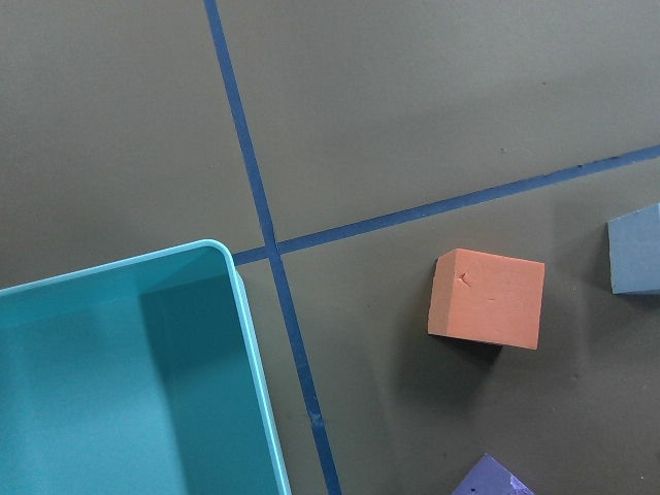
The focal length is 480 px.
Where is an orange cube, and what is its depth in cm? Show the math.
Location: (487, 294)
Opposite edges: (432, 289), (540, 305)
Span in the image = √((540 − 432)² + (305 − 289)²) = 109 px
Actual span ≈ 7.8 cm
Depth = focal length × actual span ÷ span in the image = 480 × 7.8 ÷ 109 = 34.3 cm
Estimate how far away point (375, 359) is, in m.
0.38
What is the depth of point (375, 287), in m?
0.38
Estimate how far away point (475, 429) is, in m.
0.37
